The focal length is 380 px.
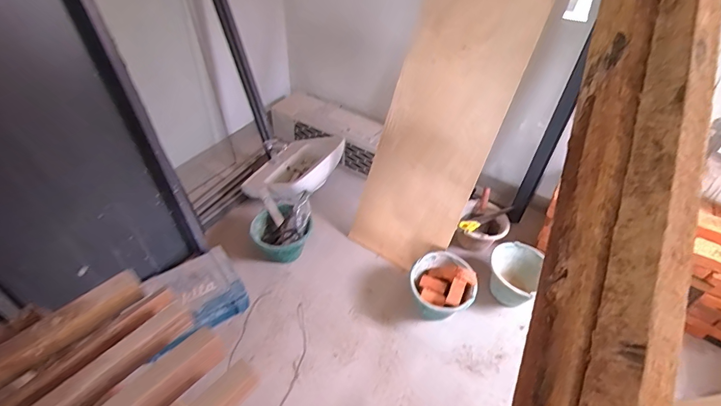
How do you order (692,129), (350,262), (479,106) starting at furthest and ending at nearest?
1. (350,262)
2. (479,106)
3. (692,129)

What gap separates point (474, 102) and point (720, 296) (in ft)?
3.948

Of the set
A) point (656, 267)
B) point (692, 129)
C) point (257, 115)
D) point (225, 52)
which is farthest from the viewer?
point (257, 115)

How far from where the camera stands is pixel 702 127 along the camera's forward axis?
0.318 metres

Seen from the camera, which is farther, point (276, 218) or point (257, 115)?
point (257, 115)

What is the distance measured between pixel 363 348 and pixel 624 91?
138.4cm

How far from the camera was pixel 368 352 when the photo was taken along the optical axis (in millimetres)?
1521

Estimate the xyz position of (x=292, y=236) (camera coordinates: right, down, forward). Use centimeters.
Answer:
(-30.9, 15.1, 174.1)

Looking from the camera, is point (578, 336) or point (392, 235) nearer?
point (578, 336)

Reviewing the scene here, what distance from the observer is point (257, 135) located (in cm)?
259.2

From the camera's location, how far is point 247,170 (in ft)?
7.444

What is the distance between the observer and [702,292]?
1518 mm

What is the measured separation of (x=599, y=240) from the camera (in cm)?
30.7

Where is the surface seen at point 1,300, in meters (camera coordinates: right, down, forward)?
(-1.120, 0.302, 1.187)

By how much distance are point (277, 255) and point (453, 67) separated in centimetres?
110.3

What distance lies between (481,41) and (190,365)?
4.638ft

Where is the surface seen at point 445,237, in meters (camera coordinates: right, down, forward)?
(0.377, 0.154, 1.708)

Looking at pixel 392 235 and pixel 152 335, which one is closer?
pixel 152 335

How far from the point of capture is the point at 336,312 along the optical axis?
1.657 metres

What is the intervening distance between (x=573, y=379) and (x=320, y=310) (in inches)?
57.89

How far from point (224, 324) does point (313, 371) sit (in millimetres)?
416

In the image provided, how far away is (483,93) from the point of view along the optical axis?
1.519m

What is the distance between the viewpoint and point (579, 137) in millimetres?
377
